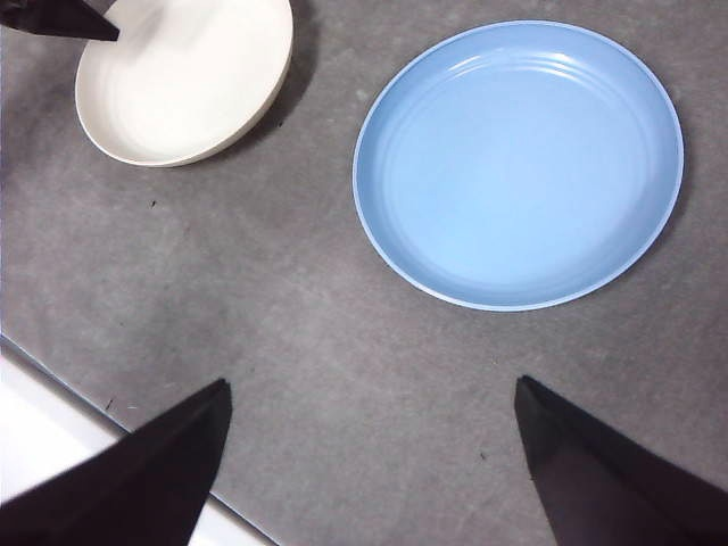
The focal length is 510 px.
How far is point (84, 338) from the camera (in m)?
0.397
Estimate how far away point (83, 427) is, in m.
0.374
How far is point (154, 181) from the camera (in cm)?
42.4
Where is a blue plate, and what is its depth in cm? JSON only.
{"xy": [518, 158], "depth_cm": 34.2}
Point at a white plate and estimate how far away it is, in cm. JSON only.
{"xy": [181, 81], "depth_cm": 44.1}
